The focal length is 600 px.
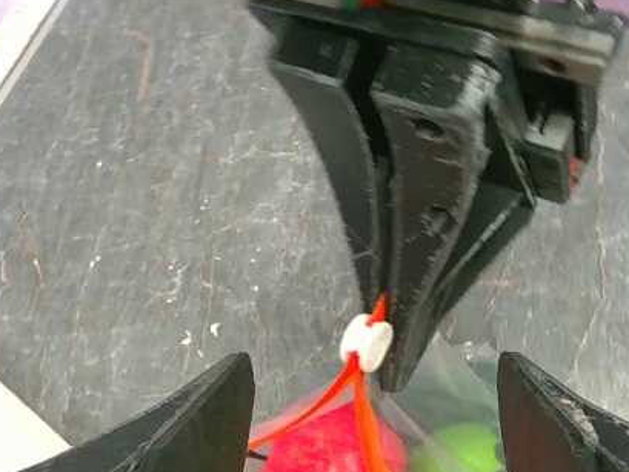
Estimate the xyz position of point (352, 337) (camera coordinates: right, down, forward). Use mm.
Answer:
(11, 30, 173)

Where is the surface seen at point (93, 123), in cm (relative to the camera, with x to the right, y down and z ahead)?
(-22.1, -11.2, 64.2)

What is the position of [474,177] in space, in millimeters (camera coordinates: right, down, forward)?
(35, -13, 129)

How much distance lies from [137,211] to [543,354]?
377 millimetres

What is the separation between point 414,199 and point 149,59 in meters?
0.582

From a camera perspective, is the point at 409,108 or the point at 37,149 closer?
the point at 409,108

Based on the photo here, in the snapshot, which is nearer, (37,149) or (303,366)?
(303,366)

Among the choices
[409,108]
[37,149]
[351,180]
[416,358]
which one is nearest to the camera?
[409,108]

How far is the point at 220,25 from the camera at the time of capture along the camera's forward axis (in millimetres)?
661

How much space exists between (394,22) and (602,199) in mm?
388

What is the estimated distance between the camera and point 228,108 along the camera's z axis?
23.65 inches

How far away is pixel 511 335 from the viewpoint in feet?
1.373

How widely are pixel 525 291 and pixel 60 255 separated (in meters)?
0.411

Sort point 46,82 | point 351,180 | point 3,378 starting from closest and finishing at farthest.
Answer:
point 351,180
point 3,378
point 46,82

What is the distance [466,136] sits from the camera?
0.381 feet

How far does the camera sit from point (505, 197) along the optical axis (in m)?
0.181

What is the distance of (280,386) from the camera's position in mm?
451

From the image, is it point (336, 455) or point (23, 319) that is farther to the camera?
point (23, 319)

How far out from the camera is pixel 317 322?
0.468m

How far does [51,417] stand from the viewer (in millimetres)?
495

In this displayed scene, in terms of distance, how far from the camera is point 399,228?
0.157 m

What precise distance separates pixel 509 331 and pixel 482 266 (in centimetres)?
24.5

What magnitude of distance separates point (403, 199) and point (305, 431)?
18.0cm
